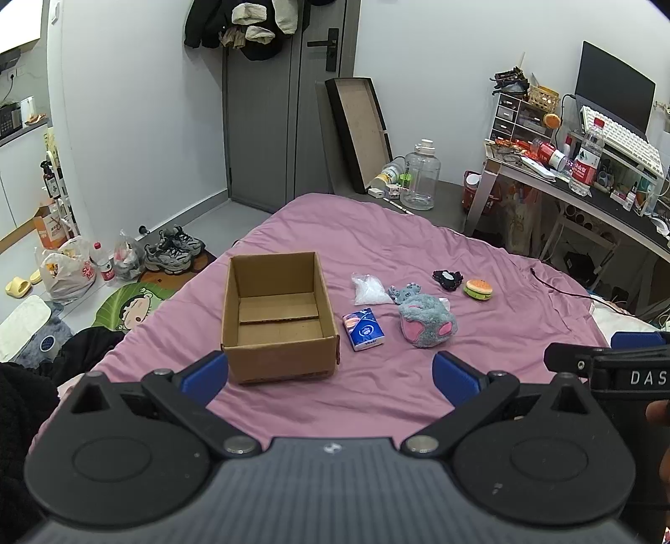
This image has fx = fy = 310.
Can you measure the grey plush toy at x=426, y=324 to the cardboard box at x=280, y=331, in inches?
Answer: 9.4 inches
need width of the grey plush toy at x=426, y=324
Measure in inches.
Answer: 3.2 inches
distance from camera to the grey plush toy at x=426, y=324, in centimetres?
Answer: 46.3 centimetres
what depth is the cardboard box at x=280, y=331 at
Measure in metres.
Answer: 0.514 metres
